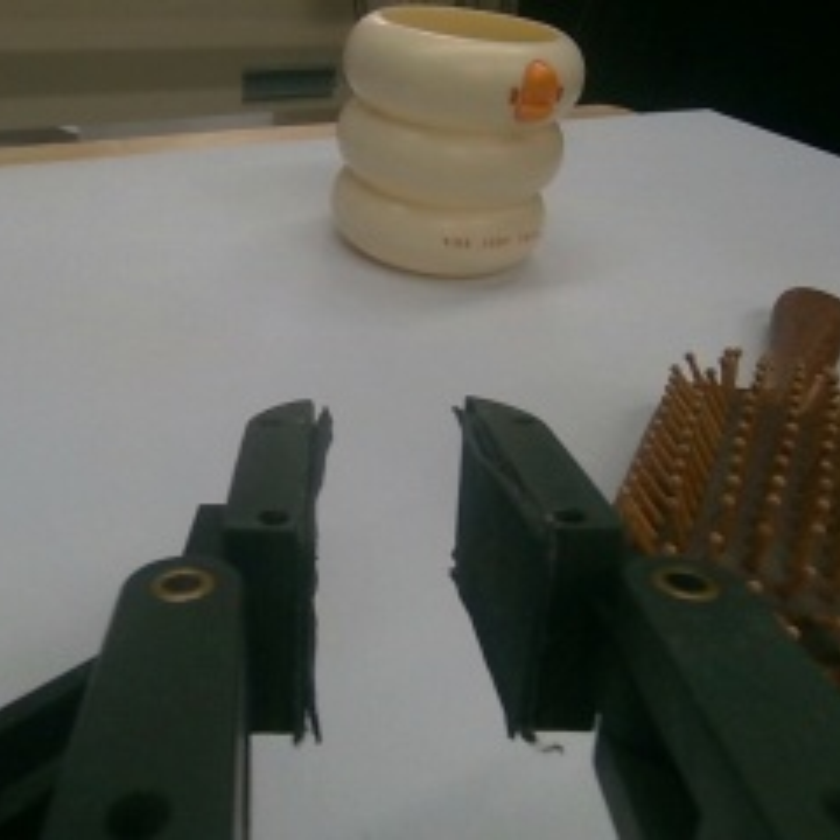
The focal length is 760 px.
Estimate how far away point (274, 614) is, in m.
0.076
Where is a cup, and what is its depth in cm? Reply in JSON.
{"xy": [463, 78], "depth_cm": 29.3}
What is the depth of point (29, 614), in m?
0.183
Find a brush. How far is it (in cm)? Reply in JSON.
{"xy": [799, 481], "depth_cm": 20.1}
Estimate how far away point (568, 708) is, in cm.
7.9
